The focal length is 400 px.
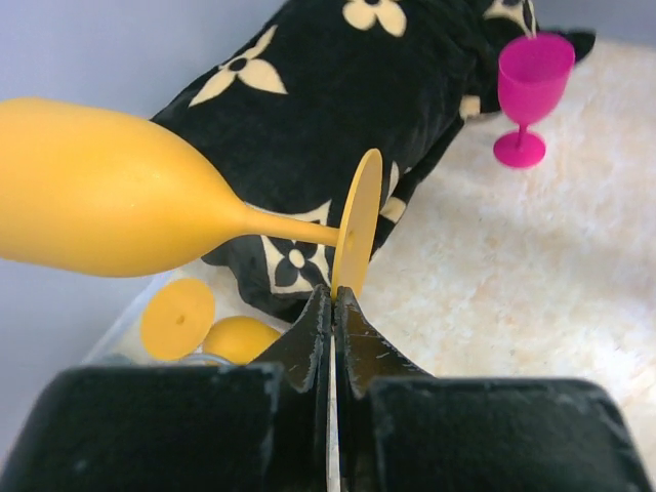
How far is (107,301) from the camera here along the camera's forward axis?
629 millimetres

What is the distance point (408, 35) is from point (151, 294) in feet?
1.847

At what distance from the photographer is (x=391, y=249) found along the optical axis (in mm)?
595

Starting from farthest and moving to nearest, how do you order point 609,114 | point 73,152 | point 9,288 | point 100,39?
point 609,114
point 9,288
point 100,39
point 73,152

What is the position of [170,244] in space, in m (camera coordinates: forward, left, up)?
(0.167, 0.068, 0.001)

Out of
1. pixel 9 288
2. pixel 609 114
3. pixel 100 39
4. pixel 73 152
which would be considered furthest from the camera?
pixel 609 114

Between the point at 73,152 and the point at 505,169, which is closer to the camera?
the point at 73,152

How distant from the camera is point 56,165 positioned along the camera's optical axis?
15.5cm

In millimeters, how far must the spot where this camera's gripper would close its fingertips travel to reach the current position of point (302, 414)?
102

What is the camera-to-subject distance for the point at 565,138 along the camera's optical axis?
60.2 cm

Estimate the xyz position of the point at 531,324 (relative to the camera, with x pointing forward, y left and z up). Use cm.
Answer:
(49.7, -24.8, -9.7)

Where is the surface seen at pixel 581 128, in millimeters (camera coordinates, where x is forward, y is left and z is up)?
(603, -378, 179)

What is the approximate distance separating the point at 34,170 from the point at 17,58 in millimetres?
380

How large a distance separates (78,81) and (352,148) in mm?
336

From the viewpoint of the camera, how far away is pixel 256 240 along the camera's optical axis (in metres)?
0.497

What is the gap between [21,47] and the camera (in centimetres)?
41.8

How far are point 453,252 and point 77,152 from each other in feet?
1.620

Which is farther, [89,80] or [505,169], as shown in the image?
[505,169]

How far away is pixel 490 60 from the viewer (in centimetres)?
59.0

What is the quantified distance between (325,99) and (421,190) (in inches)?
8.68

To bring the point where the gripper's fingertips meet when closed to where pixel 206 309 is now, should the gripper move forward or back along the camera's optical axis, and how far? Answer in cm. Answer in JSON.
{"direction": "forward", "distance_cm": 19.9}

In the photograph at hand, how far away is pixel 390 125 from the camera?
1.697 ft

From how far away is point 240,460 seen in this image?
30 mm

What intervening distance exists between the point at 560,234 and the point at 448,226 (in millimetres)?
147

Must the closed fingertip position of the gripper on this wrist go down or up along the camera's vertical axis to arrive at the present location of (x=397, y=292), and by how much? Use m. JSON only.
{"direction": "down", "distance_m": 0.045}

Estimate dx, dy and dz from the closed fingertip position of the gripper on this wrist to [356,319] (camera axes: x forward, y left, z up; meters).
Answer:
(-0.039, -0.005, -0.001)

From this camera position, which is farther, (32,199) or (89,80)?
(89,80)
